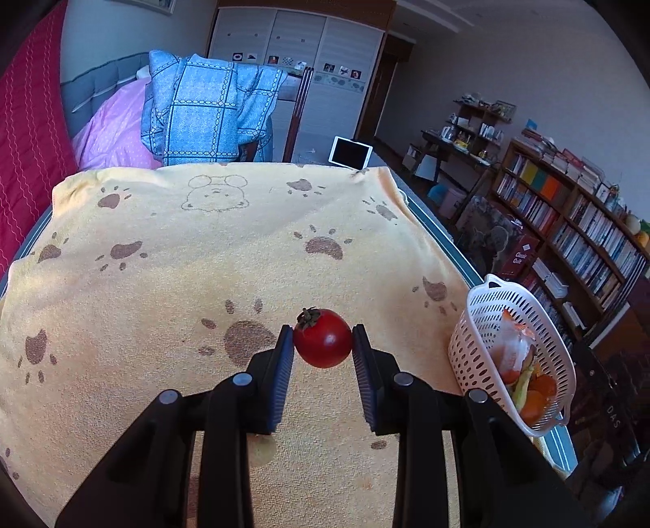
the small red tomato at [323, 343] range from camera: 11.1 cm.
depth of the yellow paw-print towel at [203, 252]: 24.6 cm.
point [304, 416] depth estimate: 16.5 cm.
